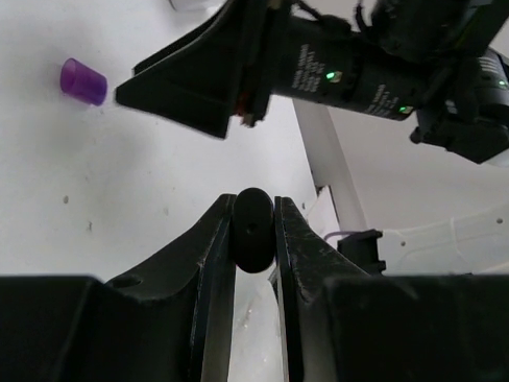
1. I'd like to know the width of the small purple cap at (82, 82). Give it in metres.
~0.024 metres.
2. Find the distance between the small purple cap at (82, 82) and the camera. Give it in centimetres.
~29.0 centimetres.
